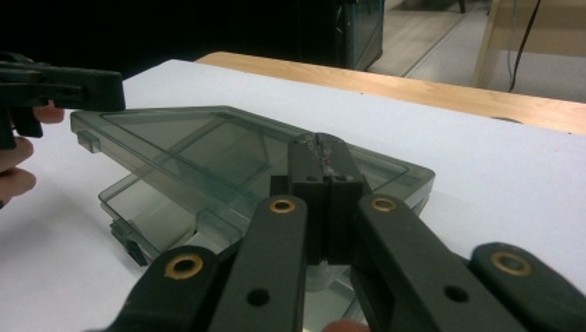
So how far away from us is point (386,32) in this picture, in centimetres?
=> 264 cm
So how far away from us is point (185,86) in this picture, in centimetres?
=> 46 cm
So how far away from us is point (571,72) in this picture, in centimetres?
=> 167 cm
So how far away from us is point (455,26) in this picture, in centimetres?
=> 249 cm
